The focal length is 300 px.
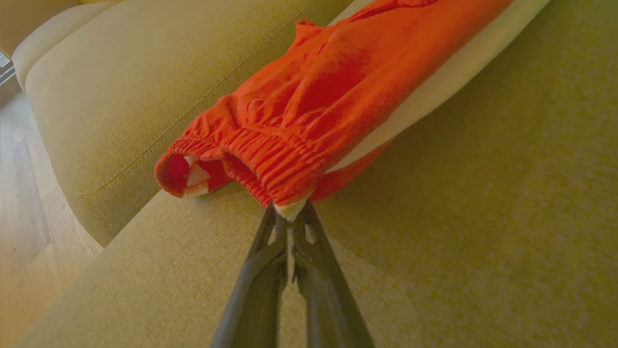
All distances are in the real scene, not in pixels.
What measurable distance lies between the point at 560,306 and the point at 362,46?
6.40 inches

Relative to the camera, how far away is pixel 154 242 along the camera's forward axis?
8.19 inches

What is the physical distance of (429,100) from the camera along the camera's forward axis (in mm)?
153

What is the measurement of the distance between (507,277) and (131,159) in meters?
0.42

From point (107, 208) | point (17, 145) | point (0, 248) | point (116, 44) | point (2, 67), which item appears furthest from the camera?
point (2, 67)

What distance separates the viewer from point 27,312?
0.71 metres

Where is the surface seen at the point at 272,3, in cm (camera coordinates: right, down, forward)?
(-6.4, -30.2, 50.4)

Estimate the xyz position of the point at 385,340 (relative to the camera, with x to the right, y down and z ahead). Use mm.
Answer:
(31, 68, 125)

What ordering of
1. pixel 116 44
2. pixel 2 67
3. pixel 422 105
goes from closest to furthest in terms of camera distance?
pixel 422 105 < pixel 116 44 < pixel 2 67

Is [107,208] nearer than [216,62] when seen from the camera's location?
Yes

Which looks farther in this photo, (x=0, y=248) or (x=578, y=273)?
(x=0, y=248)

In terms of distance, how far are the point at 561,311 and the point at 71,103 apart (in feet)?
2.31

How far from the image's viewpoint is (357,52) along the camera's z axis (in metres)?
0.19

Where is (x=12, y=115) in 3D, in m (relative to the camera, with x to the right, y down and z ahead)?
(-1.960, -0.380, 1.734)

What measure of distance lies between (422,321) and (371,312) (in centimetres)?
2.1

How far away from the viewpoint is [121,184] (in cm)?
37.9

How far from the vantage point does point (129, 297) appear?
185mm

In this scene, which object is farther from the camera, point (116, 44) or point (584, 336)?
point (116, 44)

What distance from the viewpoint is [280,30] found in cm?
47.8

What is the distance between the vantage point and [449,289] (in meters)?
0.13

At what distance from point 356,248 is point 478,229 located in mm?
56

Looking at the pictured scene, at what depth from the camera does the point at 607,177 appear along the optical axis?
0.13 m

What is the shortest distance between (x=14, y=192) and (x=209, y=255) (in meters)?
1.49
